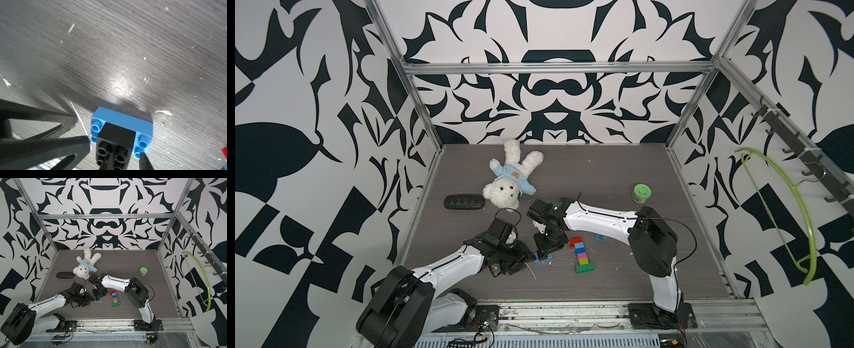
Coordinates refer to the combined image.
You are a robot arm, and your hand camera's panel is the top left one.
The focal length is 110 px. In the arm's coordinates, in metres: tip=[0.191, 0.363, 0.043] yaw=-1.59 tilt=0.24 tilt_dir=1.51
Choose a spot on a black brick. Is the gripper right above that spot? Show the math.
Black brick: pixel (117, 137)
Going straight down, the gripper lands at: (129, 157)
Error right in the image ≈ -0.011 m
Error up in the image ≈ 0.018 m
Image right, in the arm's axes = (cos(yaw), sin(yaw)) = (cos(-1.59), sin(-1.59)) = (-0.019, -1.000)
Image up, in the arm's axes = (-sin(yaw), cos(yaw)) = (1.000, -0.019)
Move = error right * image right + error up * image up = -0.011 * (-0.019, -1.000) + 0.018 * (1.000, -0.019) = (0.018, 0.011) m
Goal = tip + move = (0.191, 0.363) + (0.018, 0.011) = (0.209, 0.374) m
Length of the move = sqrt(0.018^2 + 0.011^2) = 0.021 m
Lined up (within 0.02 m)? 0.021 >= 0.02, so no
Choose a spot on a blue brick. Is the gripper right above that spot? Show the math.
Blue brick: pixel (122, 121)
Going straight down, the gripper lands at: (129, 157)
Error right in the image ≈ -0.012 m
Error up in the image ≈ 0.019 m
Image right, in the arm's axes = (cos(yaw), sin(yaw)) = (cos(-1.59), sin(-1.59)) = (-0.019, -1.000)
Image up, in the arm's axes = (-sin(yaw), cos(yaw)) = (1.000, -0.019)
Move = error right * image right + error up * image up = -0.012 * (-0.019, -1.000) + 0.019 * (1.000, -0.019) = (0.019, 0.012) m
Goal = tip + move = (0.191, 0.363) + (0.019, 0.012) = (0.210, 0.375) m
Length of the move = sqrt(0.019^2 + 0.012^2) = 0.022 m
Lined up (within 0.02 m)? 0.022 >= 0.02, so no
